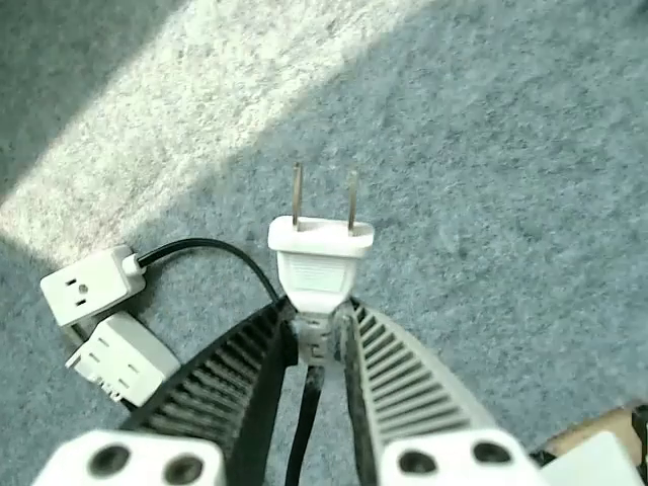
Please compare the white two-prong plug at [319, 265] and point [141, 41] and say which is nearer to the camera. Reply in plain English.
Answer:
Measured from the camera, the closer of the white two-prong plug at [319, 265] and point [141, 41] is the white two-prong plug at [319, 265].
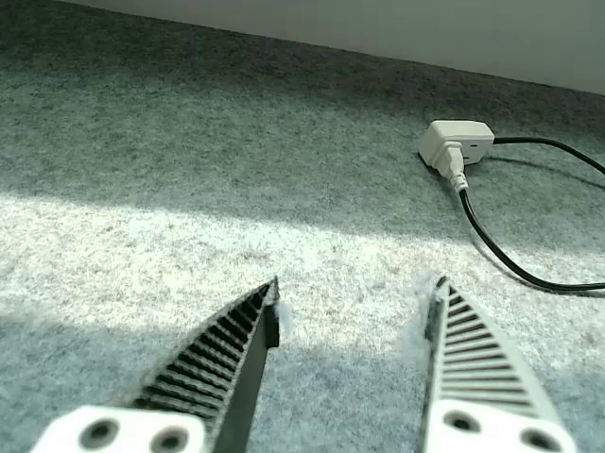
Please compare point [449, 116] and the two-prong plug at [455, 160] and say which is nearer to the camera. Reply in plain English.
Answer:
Measured from the camera, the closer of point [449, 116] and the two-prong plug at [455, 160] is the two-prong plug at [455, 160].
